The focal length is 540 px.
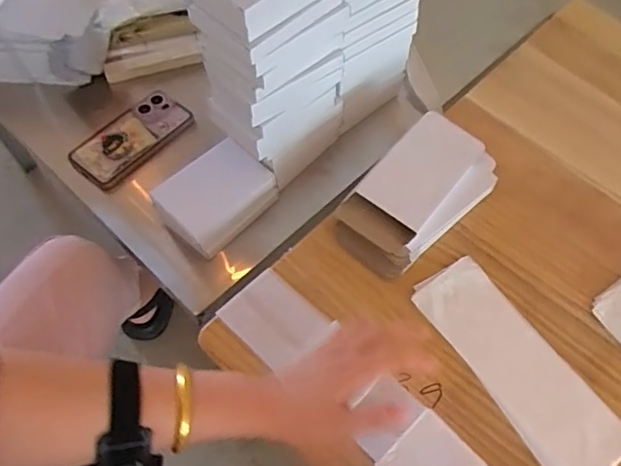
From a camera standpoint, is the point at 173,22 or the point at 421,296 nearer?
the point at 421,296

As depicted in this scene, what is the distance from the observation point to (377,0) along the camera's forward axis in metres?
0.616

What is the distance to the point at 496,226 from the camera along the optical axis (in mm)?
630

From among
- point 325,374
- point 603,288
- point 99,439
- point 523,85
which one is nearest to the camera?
point 99,439

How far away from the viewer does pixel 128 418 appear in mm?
372

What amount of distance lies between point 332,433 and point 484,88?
1.732 ft

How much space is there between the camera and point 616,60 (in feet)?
2.380

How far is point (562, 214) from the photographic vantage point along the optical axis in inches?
25.15

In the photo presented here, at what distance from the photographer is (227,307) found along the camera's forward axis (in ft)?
1.921

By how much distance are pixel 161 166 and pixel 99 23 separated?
0.855ft

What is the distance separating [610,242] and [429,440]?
0.326 metres

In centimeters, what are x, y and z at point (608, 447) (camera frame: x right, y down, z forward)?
(29.5, 21.2, 50.8)

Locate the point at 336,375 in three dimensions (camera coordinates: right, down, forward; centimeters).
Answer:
(2.2, 11.8, 43.7)

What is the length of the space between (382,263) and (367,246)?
25 millimetres

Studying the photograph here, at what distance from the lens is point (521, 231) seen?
0.629m

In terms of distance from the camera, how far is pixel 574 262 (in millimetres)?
612

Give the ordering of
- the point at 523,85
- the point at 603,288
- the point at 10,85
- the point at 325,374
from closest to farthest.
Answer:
the point at 325,374
the point at 603,288
the point at 523,85
the point at 10,85

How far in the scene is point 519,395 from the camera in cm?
53.8

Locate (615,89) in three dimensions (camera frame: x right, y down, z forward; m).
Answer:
(0.419, -0.195, 0.728)

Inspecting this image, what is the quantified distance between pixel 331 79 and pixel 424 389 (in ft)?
1.185

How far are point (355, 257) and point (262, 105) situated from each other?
0.194 metres

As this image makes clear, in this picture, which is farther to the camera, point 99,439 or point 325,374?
point 325,374
